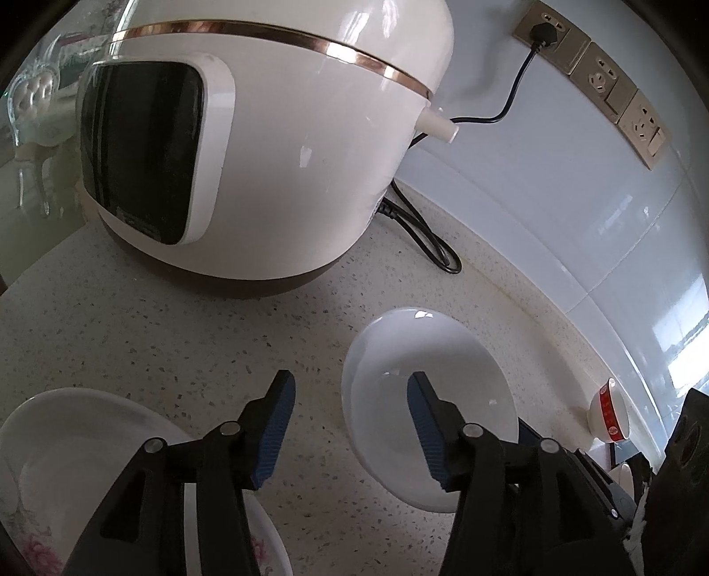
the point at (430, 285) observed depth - 26 centimeters
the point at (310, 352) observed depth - 16 centimeters
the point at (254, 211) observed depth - 10 centimeters
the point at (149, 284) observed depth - 14 centimeters
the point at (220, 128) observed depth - 6 centimeters
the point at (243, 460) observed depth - 6 centimeters
